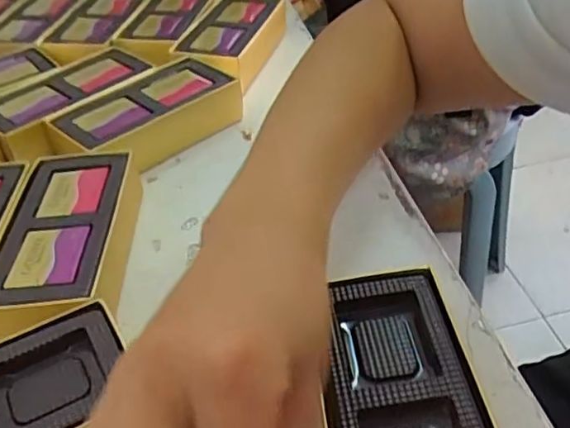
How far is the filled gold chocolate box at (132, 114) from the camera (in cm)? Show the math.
Opposite edges: (56, 154), (227, 75)
Physical span ≈ 12.4 cm
Apparent span = sqrt((227 - 56)^2 + (154 - 75)^2) = 188 px
Focal length ≈ 610 px
Depth = focal length * physical span / apparent span = 610 * 12.4 / 188 = 40.2 cm
